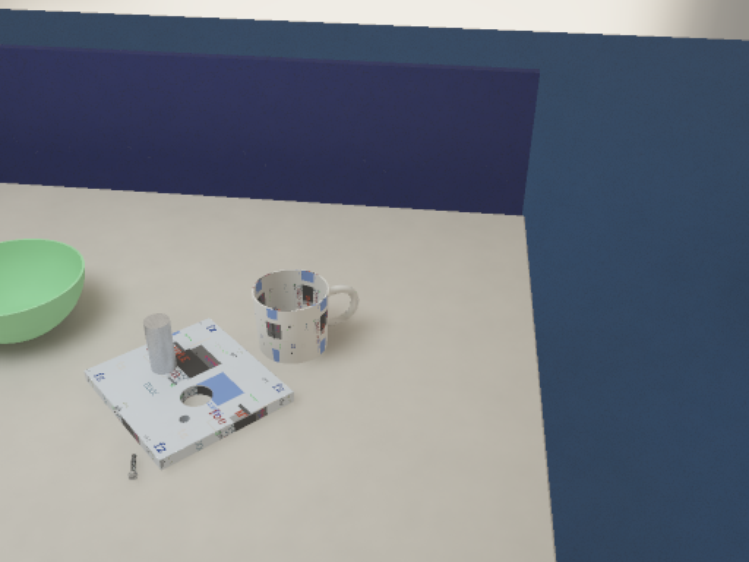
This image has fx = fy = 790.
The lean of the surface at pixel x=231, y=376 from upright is 90 deg.
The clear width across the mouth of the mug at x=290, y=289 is 8.7 cm.
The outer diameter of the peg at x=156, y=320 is 2.9 cm.
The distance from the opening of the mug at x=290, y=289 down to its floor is 7.4 cm.
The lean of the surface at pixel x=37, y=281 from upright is 43 deg.
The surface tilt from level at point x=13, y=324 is 74 deg.
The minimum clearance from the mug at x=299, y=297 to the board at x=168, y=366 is 2.0 cm.
